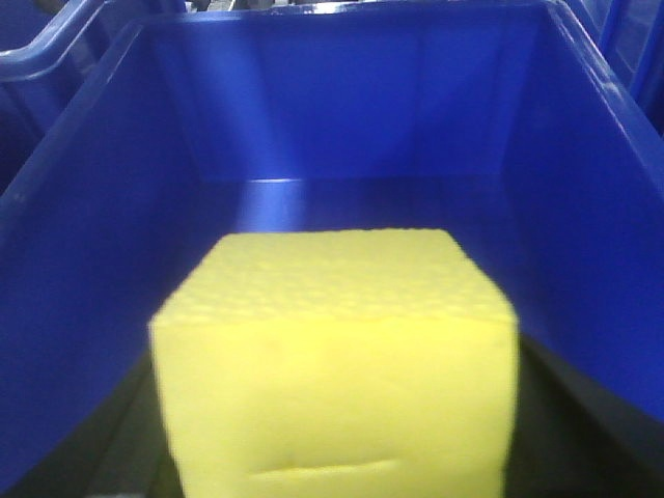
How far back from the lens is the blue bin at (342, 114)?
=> 0.484 metres
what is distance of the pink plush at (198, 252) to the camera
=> No pink plush in this image
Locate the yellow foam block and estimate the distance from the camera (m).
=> (334, 352), 0.076 metres
